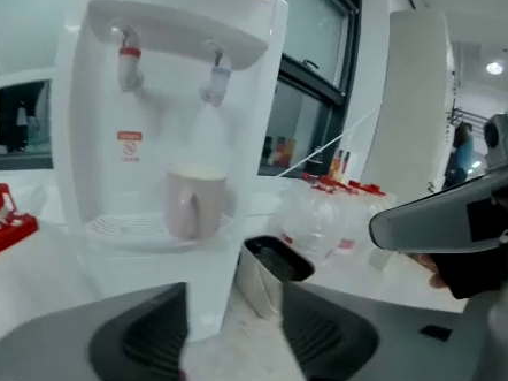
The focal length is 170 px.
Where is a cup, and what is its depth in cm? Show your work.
Position in the image: (195, 187)
Opposite edges: (164, 202), (224, 202)
Size in the image = 224 - 164 = 60 px
Actual size: about 7.4 cm
Distance = focal length * actual size / size in the image = 170 * 7.4 / 60 = 21.0 cm
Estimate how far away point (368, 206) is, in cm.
71.4
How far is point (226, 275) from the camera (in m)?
0.369
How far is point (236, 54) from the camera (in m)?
0.206
